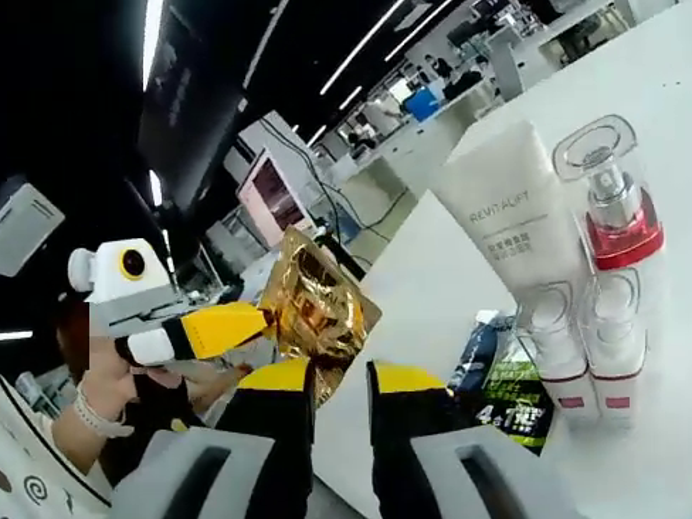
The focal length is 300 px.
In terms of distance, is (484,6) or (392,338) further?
(484,6)

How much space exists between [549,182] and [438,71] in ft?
19.477

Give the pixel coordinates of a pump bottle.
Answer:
(614, 216)

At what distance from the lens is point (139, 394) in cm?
20.3

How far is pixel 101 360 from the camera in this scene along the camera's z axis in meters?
0.179

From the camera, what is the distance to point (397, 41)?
4.492 metres

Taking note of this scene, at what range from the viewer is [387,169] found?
3843 mm

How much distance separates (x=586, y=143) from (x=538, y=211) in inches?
1.40

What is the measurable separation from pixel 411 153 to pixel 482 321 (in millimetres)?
2723

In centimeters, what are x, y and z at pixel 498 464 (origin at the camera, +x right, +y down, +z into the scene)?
(3.3, 4.6, 4.8)

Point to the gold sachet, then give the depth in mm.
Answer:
(314,301), 128 mm

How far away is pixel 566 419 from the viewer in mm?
144

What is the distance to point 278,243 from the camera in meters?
0.891

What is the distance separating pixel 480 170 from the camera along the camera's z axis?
111 mm

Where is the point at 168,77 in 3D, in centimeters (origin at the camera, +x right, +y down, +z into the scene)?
(-44.6, -43.9, 54.7)

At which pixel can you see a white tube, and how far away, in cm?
(506, 221), 11.6 cm

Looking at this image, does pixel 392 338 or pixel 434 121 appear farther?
pixel 434 121

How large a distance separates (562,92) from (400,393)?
854 mm

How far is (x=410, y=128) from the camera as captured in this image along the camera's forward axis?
2.811m

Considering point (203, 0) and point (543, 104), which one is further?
point (203, 0)
